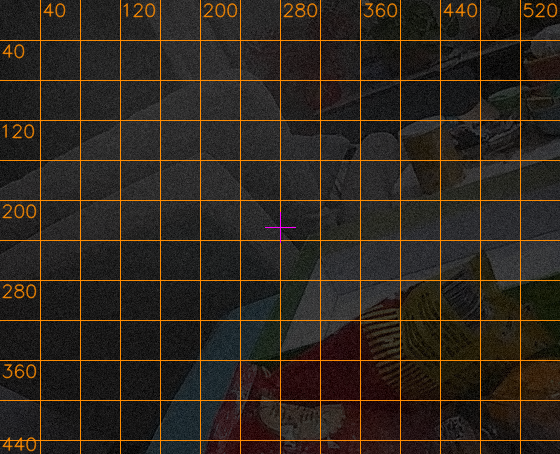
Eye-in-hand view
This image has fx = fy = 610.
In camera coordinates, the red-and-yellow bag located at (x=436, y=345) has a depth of 29.6cm.
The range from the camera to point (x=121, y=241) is 63.7cm.
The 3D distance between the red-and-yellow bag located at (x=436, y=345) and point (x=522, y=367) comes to 6.4cm.
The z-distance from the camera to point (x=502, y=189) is 50.7cm.
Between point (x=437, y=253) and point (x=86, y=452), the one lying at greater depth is point (x=86, y=452).
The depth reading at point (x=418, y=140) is 100.9cm.
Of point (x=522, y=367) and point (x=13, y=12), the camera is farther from point (x=13, y=12).
